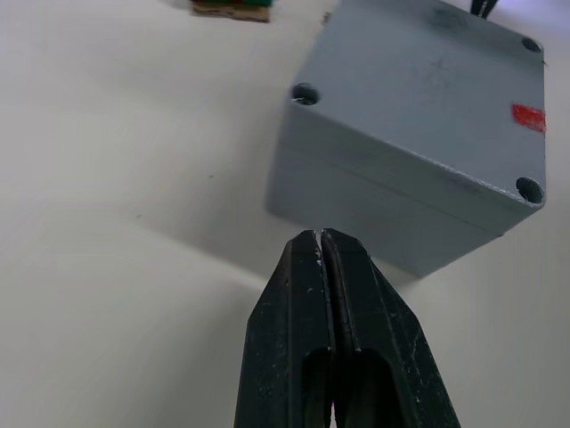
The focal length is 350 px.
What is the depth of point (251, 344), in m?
0.060
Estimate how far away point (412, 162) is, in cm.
9.0
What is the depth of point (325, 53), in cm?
10.2
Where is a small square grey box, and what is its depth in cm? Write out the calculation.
Location: (411, 149)
Endpoints: (295, 81), (545, 186)
Span in pixels = √((545 − 295)² + (186 − 81)²) = 271 px
Real span ≈ 7.1 cm
Distance from the camera = focal length × real span ÷ span in pixels = 350 × 7.1 ÷ 271 = 9.2 cm
